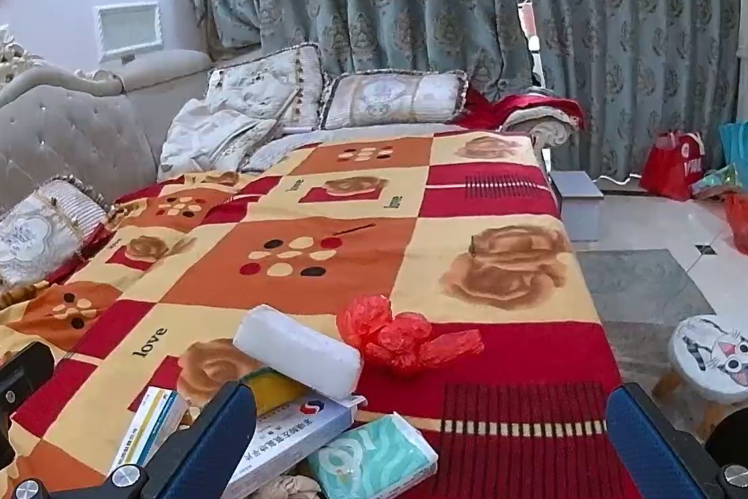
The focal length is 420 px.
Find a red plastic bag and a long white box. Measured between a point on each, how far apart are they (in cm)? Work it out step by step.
Red plastic bag: at (405, 336), depth ≈ 35.4 cm
Long white box: at (294, 440), depth ≈ 24.0 cm
Gap across the image ≈ 8.4 cm
Depth gap = 35.4 - 24.0 = 11.4 cm
Total distance = √(gap across the image² + depth gap²) = √(8.4² + 11.4²) = 14.2 cm
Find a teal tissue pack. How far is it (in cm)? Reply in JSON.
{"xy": [375, 463], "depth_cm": 25.5}
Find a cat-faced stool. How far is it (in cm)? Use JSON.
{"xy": [717, 362], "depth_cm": 71.4}
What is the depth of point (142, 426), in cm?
27.5
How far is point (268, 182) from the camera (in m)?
0.892
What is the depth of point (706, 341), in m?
0.774
